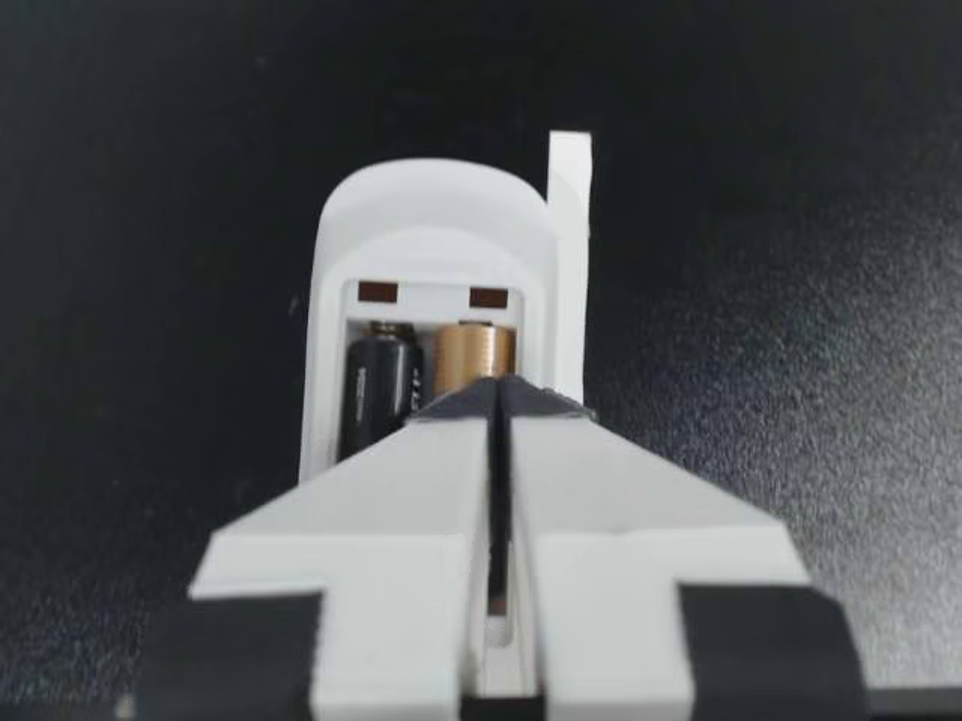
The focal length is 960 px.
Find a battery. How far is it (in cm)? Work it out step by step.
Position in the image: (385, 361)
Edges: (344, 389), (419, 395)
Size in pixels = √((419 - 344)² + (395 - 389)²) = 75 px
True size ≈ 1.4 cm
Depth = focal length × true size / size in pixels = 960 × 1.4 / 75 = 17.9 cm
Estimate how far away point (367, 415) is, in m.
0.18
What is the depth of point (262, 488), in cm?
19.2
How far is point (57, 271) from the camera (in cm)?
19.7
